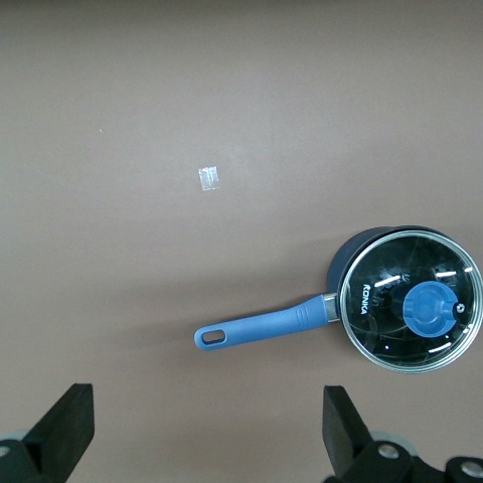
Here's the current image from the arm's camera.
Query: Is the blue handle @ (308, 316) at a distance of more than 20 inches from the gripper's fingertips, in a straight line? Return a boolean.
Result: False
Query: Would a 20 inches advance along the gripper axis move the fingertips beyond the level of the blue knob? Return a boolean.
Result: True
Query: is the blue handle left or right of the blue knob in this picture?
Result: left
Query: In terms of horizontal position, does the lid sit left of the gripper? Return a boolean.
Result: False
